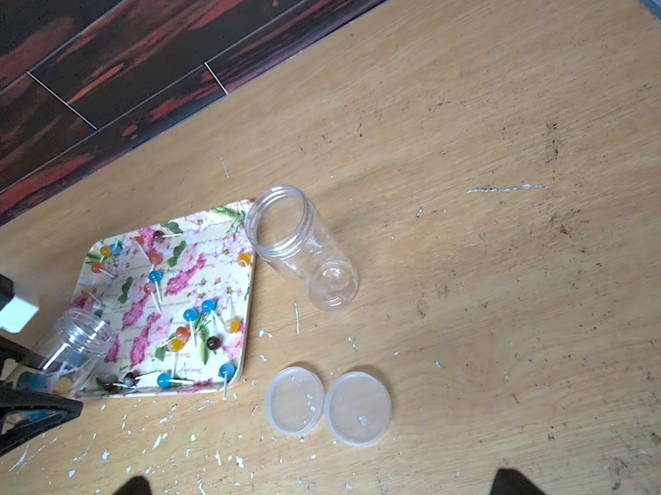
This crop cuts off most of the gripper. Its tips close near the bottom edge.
**Question:** Relative to the fingertips, is the translucent lid at [360, 409] or the flower-print tray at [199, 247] nearer?
**Answer:** the translucent lid

